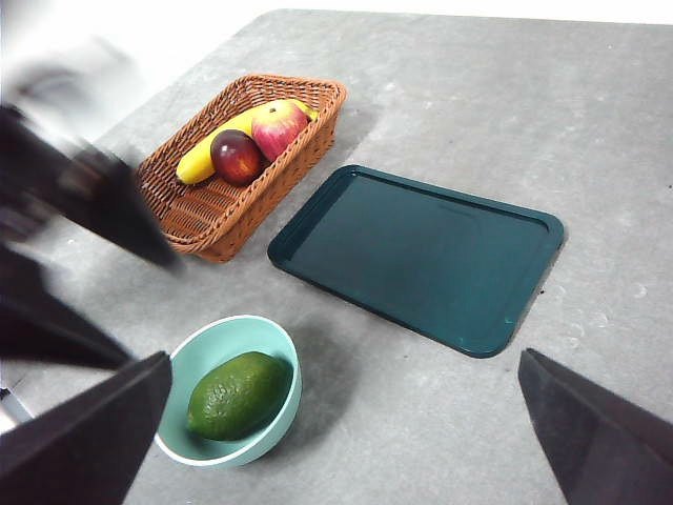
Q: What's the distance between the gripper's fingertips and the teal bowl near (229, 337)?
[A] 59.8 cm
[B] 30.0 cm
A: [B]
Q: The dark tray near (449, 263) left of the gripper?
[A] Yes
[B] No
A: [B]
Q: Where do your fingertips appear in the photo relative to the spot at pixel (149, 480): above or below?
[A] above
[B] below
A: [A]
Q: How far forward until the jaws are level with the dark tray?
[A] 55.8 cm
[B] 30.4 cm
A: [B]
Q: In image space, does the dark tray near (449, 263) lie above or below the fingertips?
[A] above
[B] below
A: [A]
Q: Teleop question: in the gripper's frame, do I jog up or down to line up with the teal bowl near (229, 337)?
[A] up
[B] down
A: [B]
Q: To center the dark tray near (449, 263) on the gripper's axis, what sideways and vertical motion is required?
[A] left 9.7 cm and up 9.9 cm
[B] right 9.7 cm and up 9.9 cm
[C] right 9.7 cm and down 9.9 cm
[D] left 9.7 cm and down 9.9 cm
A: [C]
